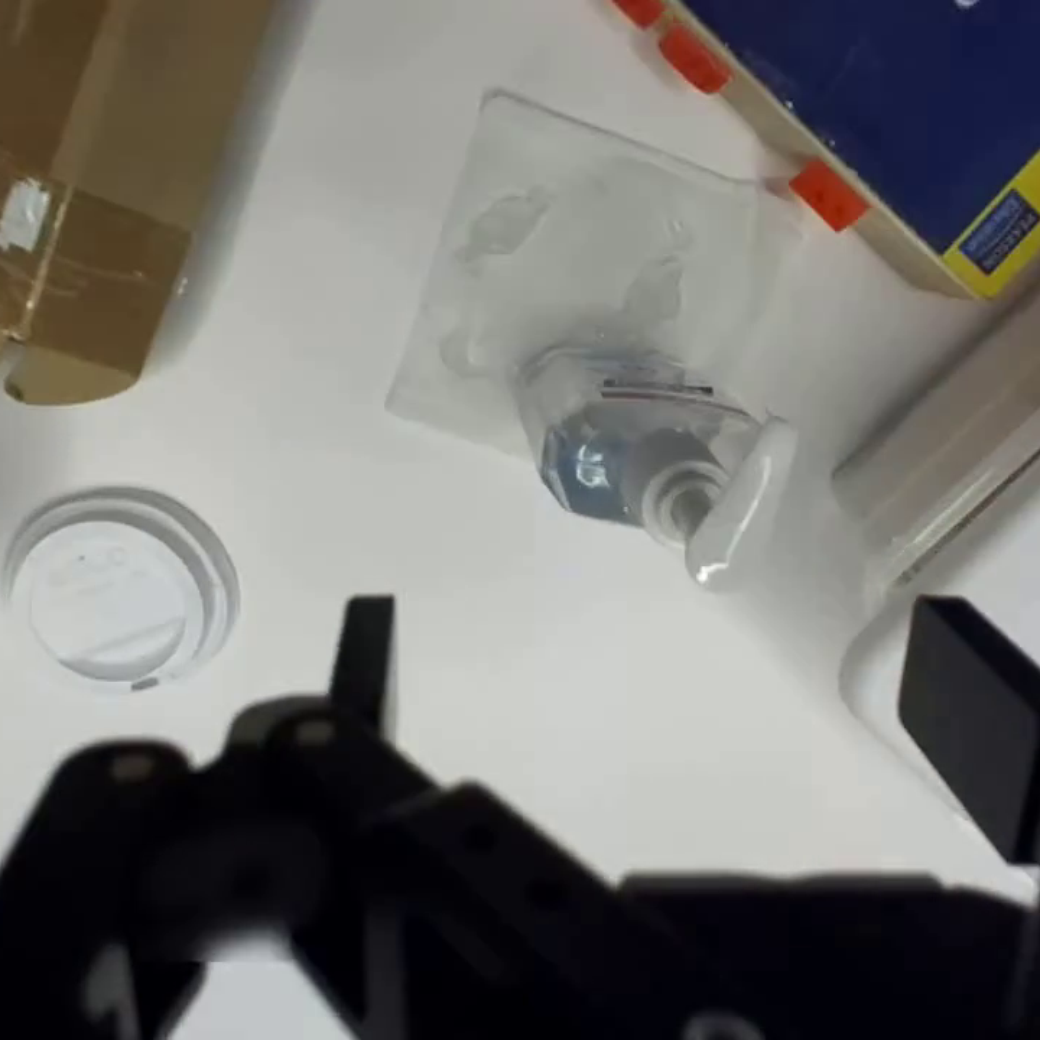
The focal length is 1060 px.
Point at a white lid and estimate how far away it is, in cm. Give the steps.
Pixel: (117, 565)
Endpoints: (58, 503), (190, 671)
Span in pixels = sqrt((190 - 58)**2 + (671 - 503)**2) = 214 px
Actual span ~ 8.4 cm
Depth = focal length * actual span / span in pixels = 1060 * 8.4 / 214 = 41.6 cm
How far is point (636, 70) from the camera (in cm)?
36.8
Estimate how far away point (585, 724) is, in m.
0.455
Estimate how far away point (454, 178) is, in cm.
37.9
